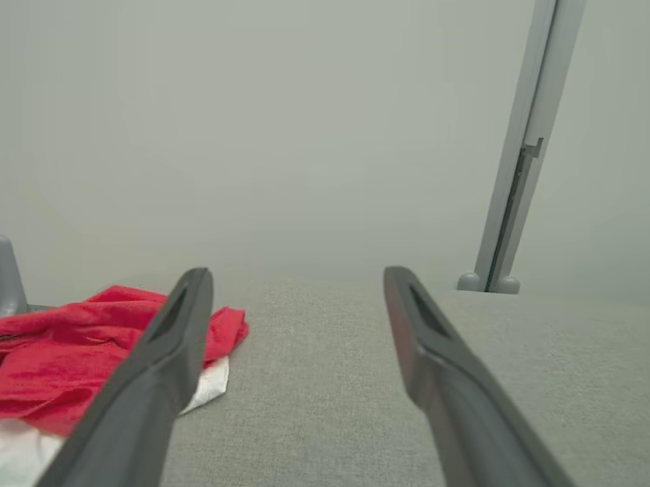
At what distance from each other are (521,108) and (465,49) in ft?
0.447

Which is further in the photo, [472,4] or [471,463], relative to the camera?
[472,4]

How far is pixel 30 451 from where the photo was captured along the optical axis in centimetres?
23.1

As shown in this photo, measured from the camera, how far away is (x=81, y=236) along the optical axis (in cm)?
86.3

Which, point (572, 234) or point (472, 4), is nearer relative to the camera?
point (472, 4)

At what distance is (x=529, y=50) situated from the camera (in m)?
0.690

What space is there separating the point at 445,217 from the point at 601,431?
21.07 inches

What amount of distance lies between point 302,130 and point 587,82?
0.470 meters

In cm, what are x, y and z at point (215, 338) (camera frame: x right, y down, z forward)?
(-9.0, 7.9, 34.8)

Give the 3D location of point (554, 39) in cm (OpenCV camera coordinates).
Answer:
(35.9, -32.1, 68.3)

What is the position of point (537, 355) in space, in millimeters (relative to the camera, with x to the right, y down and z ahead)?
(188, 100, 385)

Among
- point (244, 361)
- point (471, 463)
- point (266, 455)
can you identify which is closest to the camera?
point (471, 463)

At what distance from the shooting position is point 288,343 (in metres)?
0.385

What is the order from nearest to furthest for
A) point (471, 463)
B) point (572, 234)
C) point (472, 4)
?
point (471, 463)
point (472, 4)
point (572, 234)

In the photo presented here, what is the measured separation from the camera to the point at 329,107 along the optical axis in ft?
2.427

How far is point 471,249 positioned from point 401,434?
595mm

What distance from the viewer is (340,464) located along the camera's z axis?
269mm

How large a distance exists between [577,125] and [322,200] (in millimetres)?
448

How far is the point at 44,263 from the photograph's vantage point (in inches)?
35.20

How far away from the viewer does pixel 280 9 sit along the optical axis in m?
0.684

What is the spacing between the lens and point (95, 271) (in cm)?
89.4

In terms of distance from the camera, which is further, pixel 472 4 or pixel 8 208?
pixel 8 208

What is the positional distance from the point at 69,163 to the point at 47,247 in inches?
8.03
